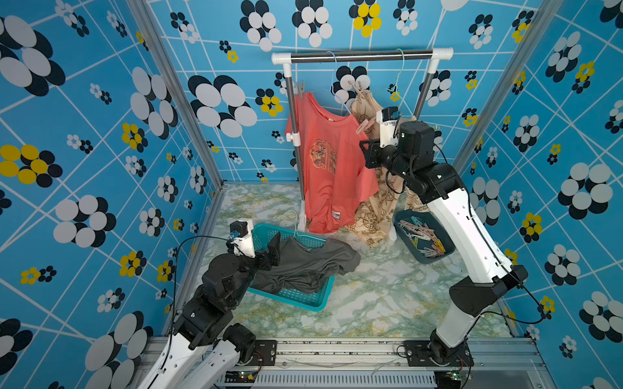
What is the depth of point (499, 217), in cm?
92.4
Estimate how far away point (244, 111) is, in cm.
97.3
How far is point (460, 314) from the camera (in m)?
0.54
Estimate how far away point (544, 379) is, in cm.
72.0
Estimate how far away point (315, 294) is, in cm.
87.3
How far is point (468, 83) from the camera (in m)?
0.88
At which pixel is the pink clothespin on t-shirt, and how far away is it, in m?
(361, 91), 0.821 m
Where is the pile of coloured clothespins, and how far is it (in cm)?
(421, 236), 101.5 cm
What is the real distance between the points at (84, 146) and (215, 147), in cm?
57.4
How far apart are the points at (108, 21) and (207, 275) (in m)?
0.72
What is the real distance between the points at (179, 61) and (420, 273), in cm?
116.7
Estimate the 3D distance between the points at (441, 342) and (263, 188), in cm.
95.0
